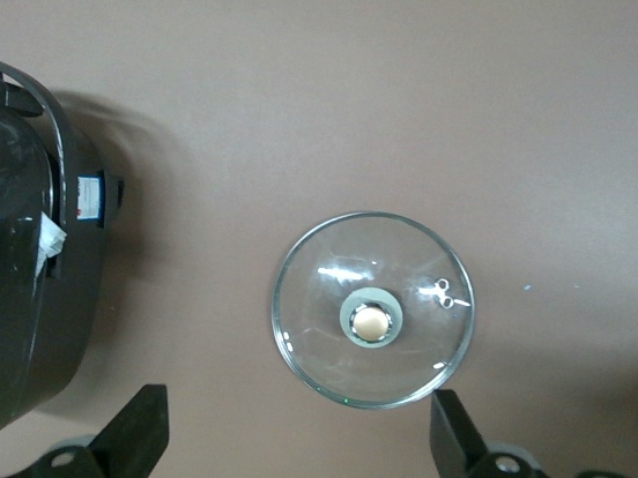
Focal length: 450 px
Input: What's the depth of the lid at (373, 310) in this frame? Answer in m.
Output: 0.48
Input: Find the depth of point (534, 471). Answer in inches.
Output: 4
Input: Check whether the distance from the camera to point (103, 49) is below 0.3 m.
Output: no
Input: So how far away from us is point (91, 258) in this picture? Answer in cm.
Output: 50
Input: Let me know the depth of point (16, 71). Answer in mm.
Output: 424
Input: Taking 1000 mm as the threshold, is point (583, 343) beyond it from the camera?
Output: no
